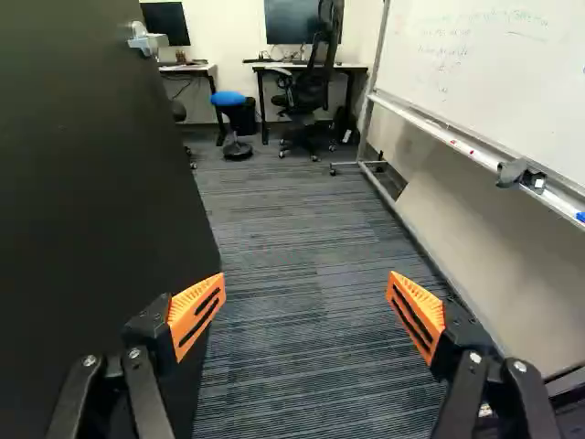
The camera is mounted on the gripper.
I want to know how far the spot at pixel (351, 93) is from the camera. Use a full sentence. In camera coordinates, the spot at pixel (351, 93) has a depth of 110.9in.
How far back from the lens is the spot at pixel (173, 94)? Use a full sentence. The distance from the camera to the spot at pixel (173, 94) is 106.2in.
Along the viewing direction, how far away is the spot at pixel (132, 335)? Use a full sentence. The spot at pixel (132, 335) has a depth from the camera of 4.4in.
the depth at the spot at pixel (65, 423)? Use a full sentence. Looking through the camera, the spot at pixel (65, 423) is about 2.9in away.
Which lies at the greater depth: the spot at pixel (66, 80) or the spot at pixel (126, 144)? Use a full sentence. Of the spot at pixel (66, 80) and the spot at pixel (126, 144), the one sitting further away is the spot at pixel (126, 144).
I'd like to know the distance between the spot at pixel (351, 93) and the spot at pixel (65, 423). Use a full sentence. The 3D distance between the spot at pixel (351, 93) and the spot at pixel (65, 423) comes to 133.1in.
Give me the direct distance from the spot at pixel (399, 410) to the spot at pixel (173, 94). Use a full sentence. The segment joining the spot at pixel (399, 410) and the spot at pixel (173, 94) has a length of 141.3in.
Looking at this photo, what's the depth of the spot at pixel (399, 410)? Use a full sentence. The z-distance from the camera to the spot at pixel (399, 410) is 30.6in.
